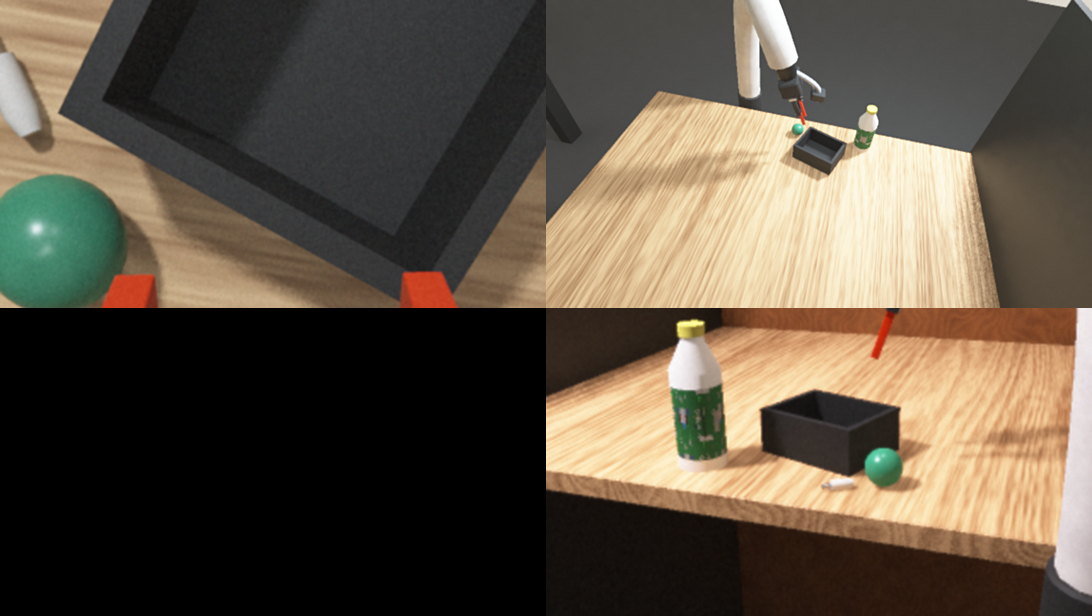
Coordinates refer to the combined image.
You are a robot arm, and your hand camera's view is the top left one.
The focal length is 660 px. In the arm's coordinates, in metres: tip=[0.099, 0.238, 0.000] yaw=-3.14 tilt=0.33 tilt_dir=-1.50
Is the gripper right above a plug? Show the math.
Plug: at (7, 84)
Where the gripper would land: (285, 210)
Error right in the image ≈ -0.086 m
Error up in the image ≈ 0.031 m
Image right, in the arm's axes = (cos(yaw), sin(yaw)) = (cos(-3.14), sin(-3.14)) = (-1.000, -0.002)
Image up, in the arm's axes = (-sin(yaw), cos(yaw)) = (0.002, -1.000)
Move = error right · image right + error up · image up = -0.086 · (-1.000, -0.002) + 0.031 · (0.002, -1.000) = (0.086, -0.031) m
Goal = tip + move = (0.099, 0.238) + (0.086, -0.031) = (0.185, 0.207) m
Length of the move = √(0.086² + (-0.031)²) = 0.091 m
Lined up (within 0.02 m)? 0.091 ≥ 0.02, so no
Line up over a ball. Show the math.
Ball: at (53, 244)
Where the gripper would land: (285, 210)
Error right in the image ≈ -0.064 m
Error up in the image ≈ -0.012 m
Image right, in the arm's axes = (cos(yaw), sin(yaw)) = (cos(-3.14), sin(-3.14)) = (-1.000, -0.002)
Image up, in the arm's axes = (-sin(yaw), cos(yaw)) = (0.002, -1.000)
Move = error right · image right + error up · image up = -0.064 · (-1.000, -0.002) + (-0.012) · (0.002, -1.000) = (0.064, 0.012) m
Goal = tip + move = (0.099, 0.238) + (0.064, 0.012) = (0.163, 0.250) m
Length of the move = √(0.064² + 0.012²) = 0.065 m
Already lined up (within 0.02 m)? 0.065 ≥ 0.02, so no
